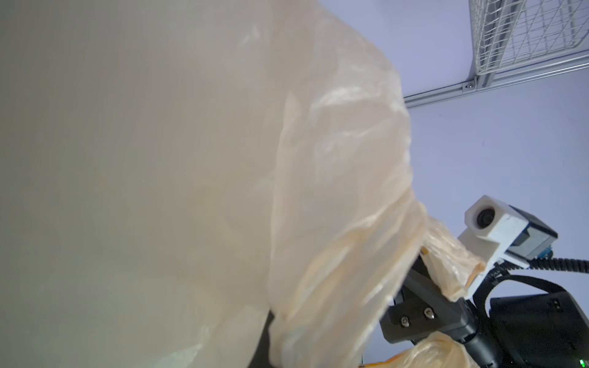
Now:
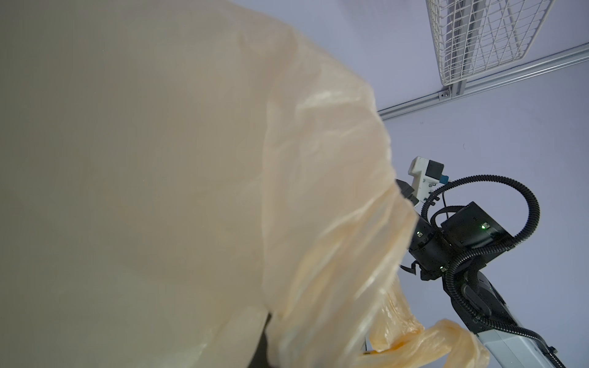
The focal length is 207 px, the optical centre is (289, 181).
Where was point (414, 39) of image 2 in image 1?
[446, 20]
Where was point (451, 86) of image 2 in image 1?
[478, 77]
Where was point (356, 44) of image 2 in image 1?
[380, 22]
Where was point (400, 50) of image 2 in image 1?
[428, 32]
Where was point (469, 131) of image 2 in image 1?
[492, 128]
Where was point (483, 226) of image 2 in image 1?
hidden
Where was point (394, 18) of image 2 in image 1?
out of view
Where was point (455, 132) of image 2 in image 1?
[476, 127]
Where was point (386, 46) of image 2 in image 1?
[414, 27]
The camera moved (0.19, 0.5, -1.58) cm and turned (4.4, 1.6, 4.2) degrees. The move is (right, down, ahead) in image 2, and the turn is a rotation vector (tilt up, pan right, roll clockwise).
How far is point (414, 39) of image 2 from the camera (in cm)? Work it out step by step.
Match in image 1: (446, 20)
Lens distortion: small, but non-square pixels can throw off triangulation
Depth ≈ 45.2 cm
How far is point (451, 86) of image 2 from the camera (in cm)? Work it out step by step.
Match in image 1: (478, 77)
Lens distortion: small, but non-square pixels can throw off triangulation
Depth ≈ 62.0 cm
